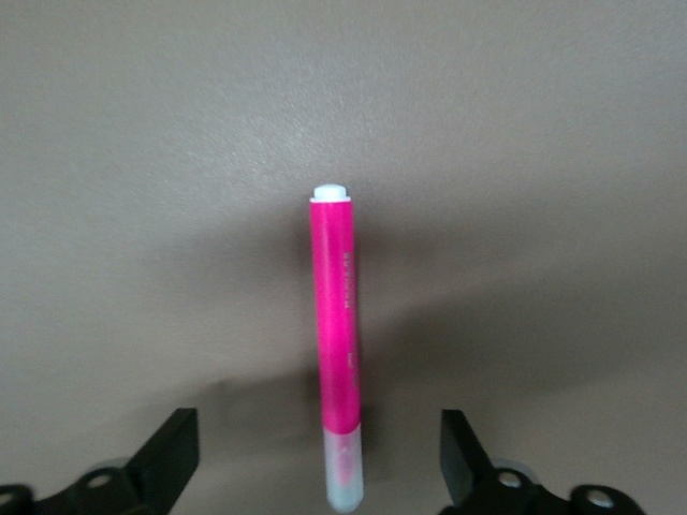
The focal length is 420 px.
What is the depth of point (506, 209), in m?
0.163
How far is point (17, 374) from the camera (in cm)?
16.8
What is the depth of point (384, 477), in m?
0.181
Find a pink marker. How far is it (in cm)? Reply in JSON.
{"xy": [330, 204], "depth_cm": 14.2}
